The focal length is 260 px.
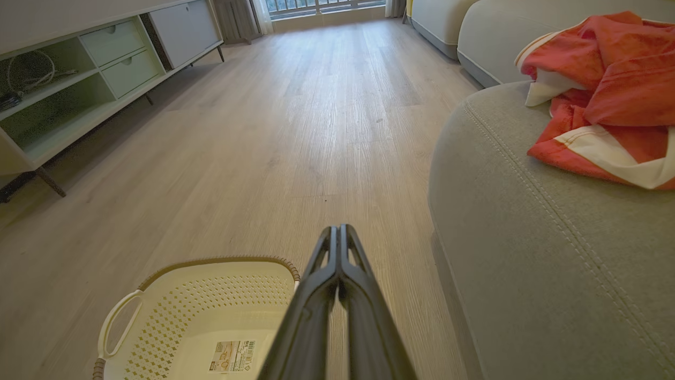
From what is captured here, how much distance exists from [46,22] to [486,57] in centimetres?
213.5

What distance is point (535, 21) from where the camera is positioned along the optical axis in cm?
82.7

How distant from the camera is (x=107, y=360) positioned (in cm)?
37.9

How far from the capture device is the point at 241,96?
65.73 inches

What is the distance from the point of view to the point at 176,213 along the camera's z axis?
0.86 m

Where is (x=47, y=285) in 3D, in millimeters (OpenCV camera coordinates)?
(-808, 266, 696)

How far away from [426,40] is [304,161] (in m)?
1.76

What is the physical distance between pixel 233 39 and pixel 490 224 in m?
3.68

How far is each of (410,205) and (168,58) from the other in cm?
177.1

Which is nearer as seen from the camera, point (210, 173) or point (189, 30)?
point (210, 173)

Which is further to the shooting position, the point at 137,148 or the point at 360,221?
the point at 137,148

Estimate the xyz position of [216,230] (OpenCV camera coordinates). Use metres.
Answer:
(-0.355, 0.119, 0.776)

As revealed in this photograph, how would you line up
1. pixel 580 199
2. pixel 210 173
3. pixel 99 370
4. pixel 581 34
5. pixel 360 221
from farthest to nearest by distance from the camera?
pixel 210 173 > pixel 360 221 > pixel 99 370 > pixel 581 34 > pixel 580 199

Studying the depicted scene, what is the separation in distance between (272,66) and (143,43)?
35.05 inches

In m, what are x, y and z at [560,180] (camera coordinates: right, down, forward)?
(0.209, -0.009, 0.245)

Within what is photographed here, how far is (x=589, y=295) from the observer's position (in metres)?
0.19

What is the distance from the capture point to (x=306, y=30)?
125.70 inches

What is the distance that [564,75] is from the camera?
0.26m

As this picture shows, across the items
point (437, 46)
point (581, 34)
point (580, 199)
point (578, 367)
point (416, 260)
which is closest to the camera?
point (578, 367)

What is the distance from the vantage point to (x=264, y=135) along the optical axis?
1206mm

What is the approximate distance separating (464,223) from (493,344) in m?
0.15

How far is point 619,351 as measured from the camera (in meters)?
0.16
